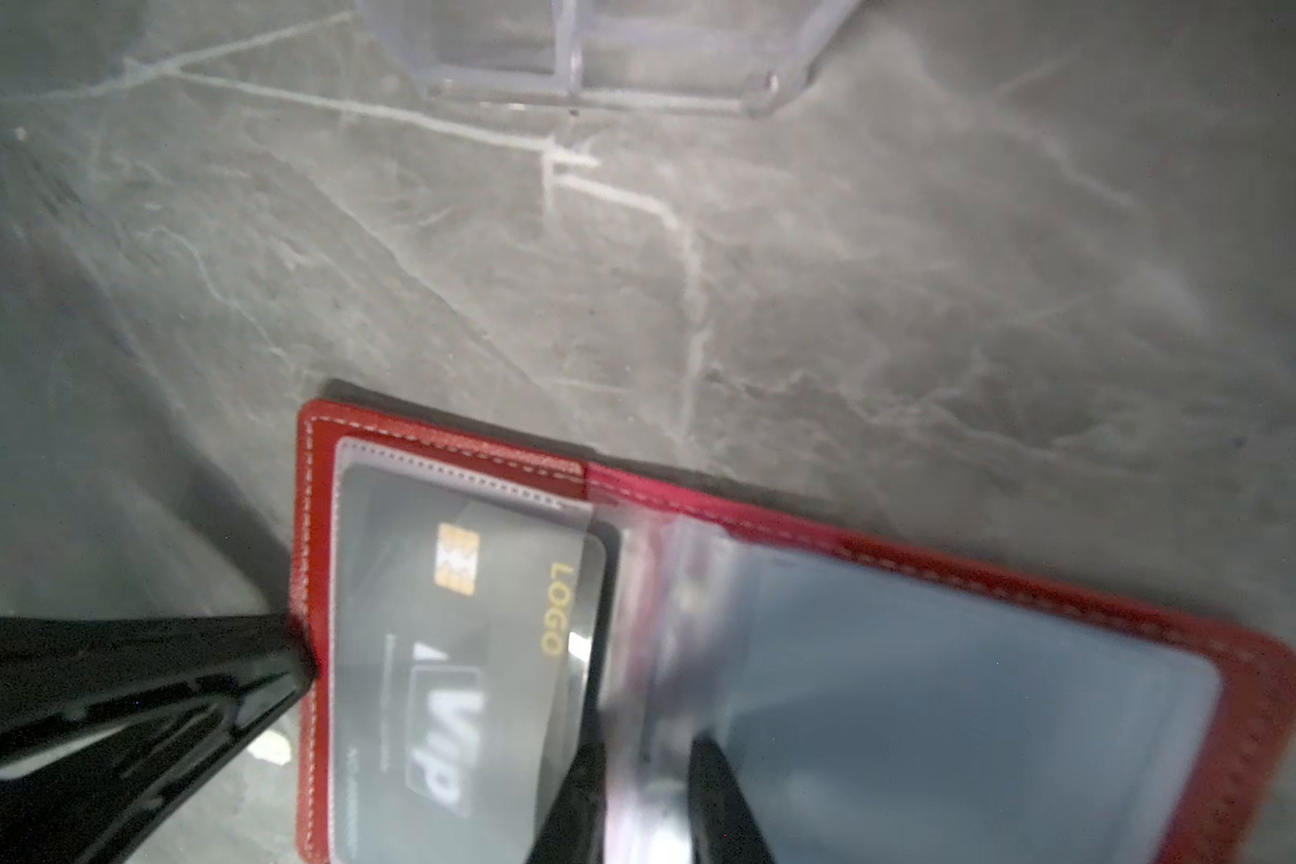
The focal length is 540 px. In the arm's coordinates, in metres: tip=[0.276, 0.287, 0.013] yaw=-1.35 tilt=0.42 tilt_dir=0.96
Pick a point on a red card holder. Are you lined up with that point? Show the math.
Red card holder: pixel (918, 560)
Where the gripper would land: (641, 757)
Error right in the picture ≈ 0.042 m
Error up in the picture ≈ 0.039 m
Picture right, in the arm's axes = (cos(yaw), sin(yaw)) = (cos(-1.35), sin(-1.35)) = (0.219, -0.976)
Picture up, in the arm's axes = (-sin(yaw), cos(yaw)) = (0.976, 0.219)
Move = error right * picture right + error up * picture up = 0.042 * (0.219, -0.976) + 0.039 * (0.976, 0.219) = (0.047, -0.032) m
New position = tip + move = (0.276, 0.287) + (0.047, -0.032) = (0.323, 0.255) m
Length of the move = sqrt(0.047^2 + (-0.032)^2) = 0.057 m
Lined up (within 0.02 m)? 0.057 >= 0.02, so no
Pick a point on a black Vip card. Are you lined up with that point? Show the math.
Black Vip card: pixel (455, 664)
Where the gripper would land: (641, 757)
Error right in the picture ≈ -0.037 m
Error up in the picture ≈ 0.012 m
Picture right, in the arm's axes = (cos(yaw), sin(yaw)) = (cos(-1.35), sin(-1.35)) = (0.219, -0.976)
Picture up, in the arm's axes = (-sin(yaw), cos(yaw)) = (0.976, 0.219)
Move = error right * picture right + error up * picture up = -0.037 * (0.219, -0.976) + 0.012 * (0.976, 0.219) = (0.004, 0.039) m
New position = tip + move = (0.276, 0.287) + (0.004, 0.039) = (0.280, 0.326) m
Length of the move = sqrt(0.004^2 + 0.039^2) = 0.039 m
Lined up (within 0.02 m)? 0.039 >= 0.02, so no
